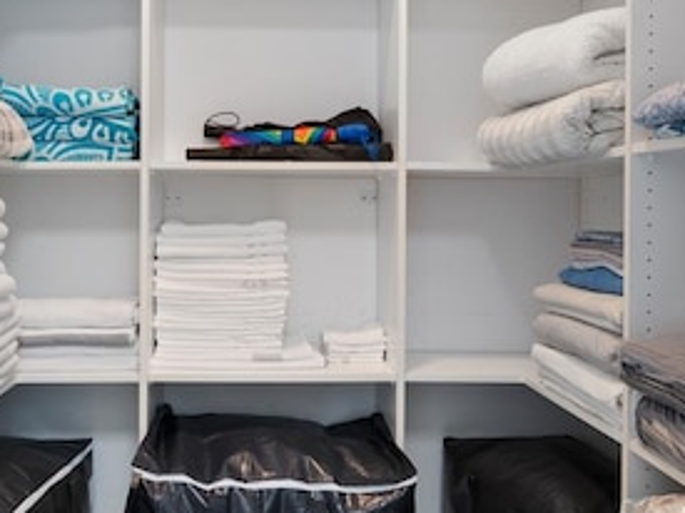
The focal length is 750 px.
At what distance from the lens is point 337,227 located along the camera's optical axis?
84.1 inches

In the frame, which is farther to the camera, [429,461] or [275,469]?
[429,461]

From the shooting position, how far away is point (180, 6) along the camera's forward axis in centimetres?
203

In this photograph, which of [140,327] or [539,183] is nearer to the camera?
[140,327]

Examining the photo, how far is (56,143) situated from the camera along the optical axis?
1802 millimetres

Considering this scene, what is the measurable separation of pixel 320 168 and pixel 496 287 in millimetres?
723

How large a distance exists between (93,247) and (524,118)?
120 cm

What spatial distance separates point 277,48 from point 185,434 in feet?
3.51

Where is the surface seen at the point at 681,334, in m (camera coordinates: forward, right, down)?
(1.31, 0.55, 0.12)

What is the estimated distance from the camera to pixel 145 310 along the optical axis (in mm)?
1760

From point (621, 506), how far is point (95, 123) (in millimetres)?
1420

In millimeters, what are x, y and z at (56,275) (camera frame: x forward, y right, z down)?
(2047, -816, 51)

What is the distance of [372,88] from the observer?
6.88 ft

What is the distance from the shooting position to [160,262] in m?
1.85

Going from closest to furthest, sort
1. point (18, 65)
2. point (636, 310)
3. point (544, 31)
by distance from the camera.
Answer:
1. point (636, 310)
2. point (544, 31)
3. point (18, 65)

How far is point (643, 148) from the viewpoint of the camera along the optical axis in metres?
1.32

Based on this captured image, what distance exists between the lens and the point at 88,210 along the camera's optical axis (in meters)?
2.05

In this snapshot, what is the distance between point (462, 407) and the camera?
2.22 metres

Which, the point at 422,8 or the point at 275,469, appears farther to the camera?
the point at 422,8

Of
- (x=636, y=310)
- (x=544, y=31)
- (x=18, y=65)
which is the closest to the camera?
(x=636, y=310)

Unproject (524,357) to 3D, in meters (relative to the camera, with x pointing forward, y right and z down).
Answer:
(2.19, 0.50, 0.28)

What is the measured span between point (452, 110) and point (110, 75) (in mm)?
977

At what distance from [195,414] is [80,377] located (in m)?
0.40
